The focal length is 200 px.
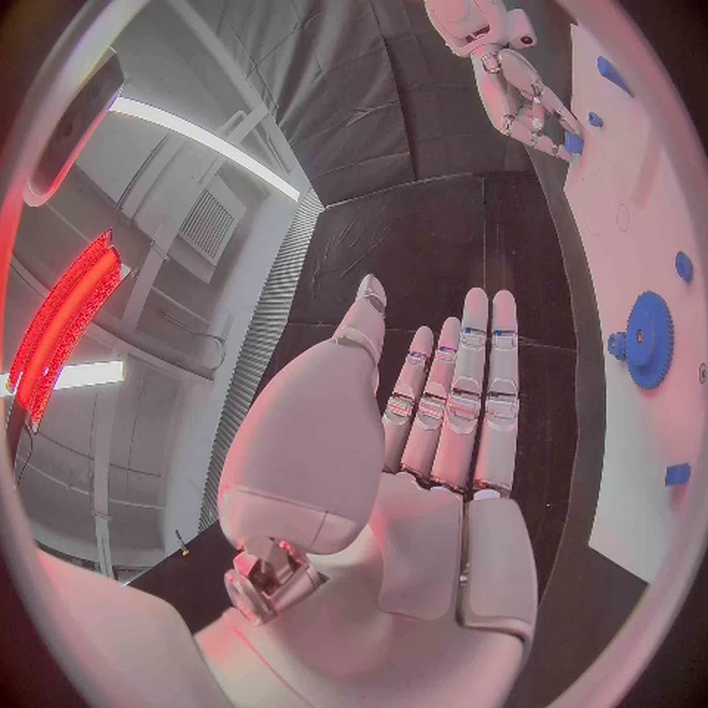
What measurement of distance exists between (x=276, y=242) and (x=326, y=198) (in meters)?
0.57

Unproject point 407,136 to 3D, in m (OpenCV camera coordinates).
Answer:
(0.296, -1.041, 0.884)

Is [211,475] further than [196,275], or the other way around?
[196,275]

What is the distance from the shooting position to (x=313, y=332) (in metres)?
0.99

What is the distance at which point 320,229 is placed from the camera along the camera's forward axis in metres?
1.30

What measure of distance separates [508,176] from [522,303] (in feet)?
2.52

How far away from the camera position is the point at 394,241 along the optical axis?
94.8 cm

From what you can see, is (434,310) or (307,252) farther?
(307,252)

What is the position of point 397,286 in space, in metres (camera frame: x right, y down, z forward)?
(0.175, -0.248, 0.850)

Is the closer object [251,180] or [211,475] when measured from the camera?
[211,475]

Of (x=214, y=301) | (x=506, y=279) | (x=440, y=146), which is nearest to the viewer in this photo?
(x=506, y=279)

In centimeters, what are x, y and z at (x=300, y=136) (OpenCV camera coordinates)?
(-35.7, -110.1, 92.9)

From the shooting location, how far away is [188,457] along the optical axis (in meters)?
1.16

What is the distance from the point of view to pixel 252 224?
192.4cm

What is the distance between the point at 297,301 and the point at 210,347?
3.329 ft

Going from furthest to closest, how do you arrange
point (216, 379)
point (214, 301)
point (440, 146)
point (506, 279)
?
point (214, 301)
point (216, 379)
point (440, 146)
point (506, 279)

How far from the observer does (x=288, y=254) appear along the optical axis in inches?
55.18

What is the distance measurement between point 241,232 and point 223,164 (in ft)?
2.17

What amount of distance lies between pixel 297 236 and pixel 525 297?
151.2cm

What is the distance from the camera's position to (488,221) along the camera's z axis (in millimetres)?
744

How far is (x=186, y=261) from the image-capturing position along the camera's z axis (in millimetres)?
1366

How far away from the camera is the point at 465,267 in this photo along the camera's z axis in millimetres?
729

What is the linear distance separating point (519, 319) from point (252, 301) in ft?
5.52
